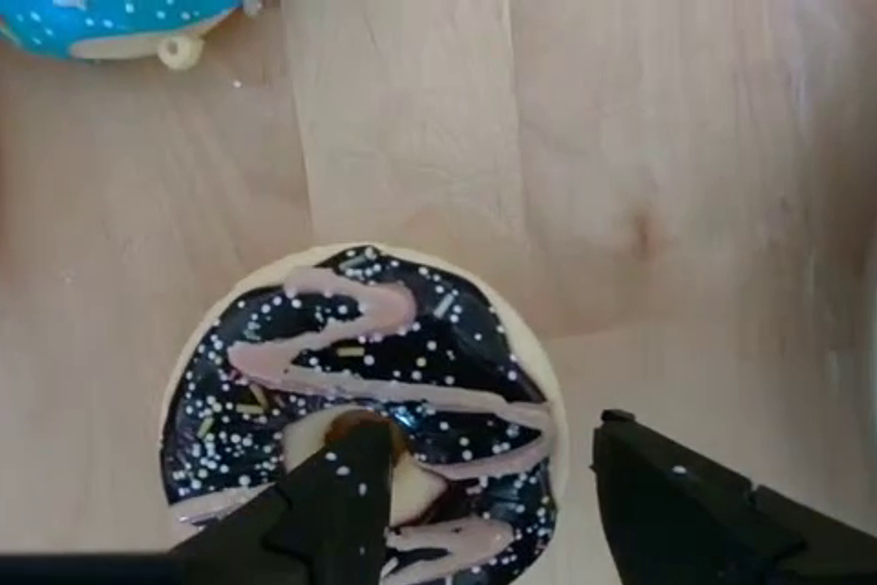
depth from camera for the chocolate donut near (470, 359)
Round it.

~11 centimeters

